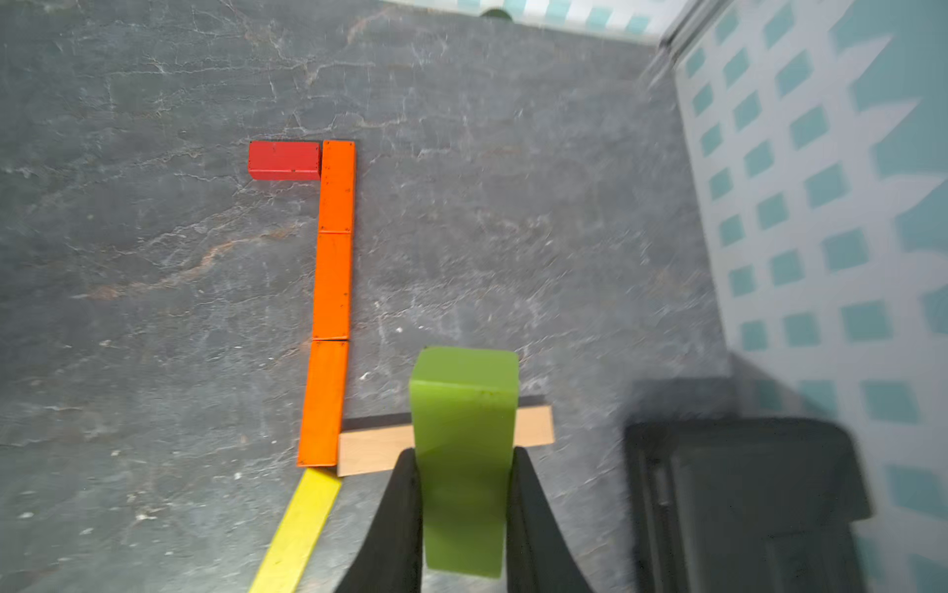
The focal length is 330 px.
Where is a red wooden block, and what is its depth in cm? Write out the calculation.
Position in the image: (278, 161)
Edge pixels: (284, 142), (284, 180)
Span in the image = 180 - 142 = 38 px
True span ≈ 3.4 cm
Distance = focal length · true span / span in the image = 330 · 3.4 / 38 = 29.5 cm
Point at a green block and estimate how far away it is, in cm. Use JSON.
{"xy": [465, 384], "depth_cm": 7.5}
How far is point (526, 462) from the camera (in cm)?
8.6
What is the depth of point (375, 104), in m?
0.363
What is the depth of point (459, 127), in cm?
37.5
